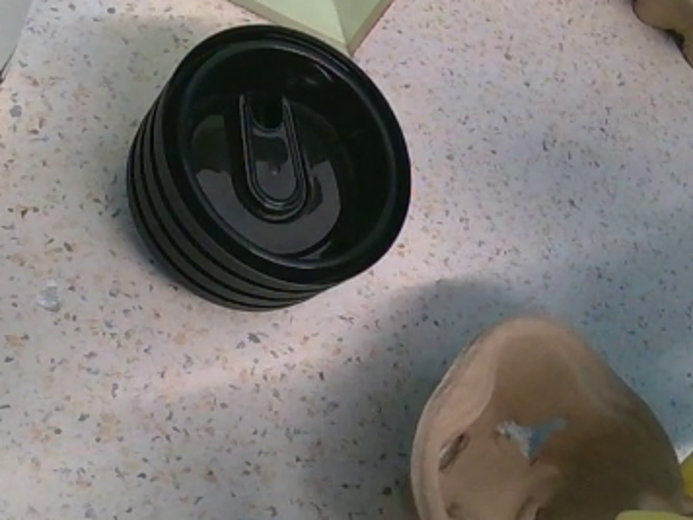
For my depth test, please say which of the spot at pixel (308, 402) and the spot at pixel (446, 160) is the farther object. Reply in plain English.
Comparing the spot at pixel (446, 160) and the spot at pixel (308, 402), the more distant object is the spot at pixel (446, 160).
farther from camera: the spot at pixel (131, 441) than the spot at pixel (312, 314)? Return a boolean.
False
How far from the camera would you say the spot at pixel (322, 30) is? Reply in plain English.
The scene depth at the spot at pixel (322, 30) is 0.335m.
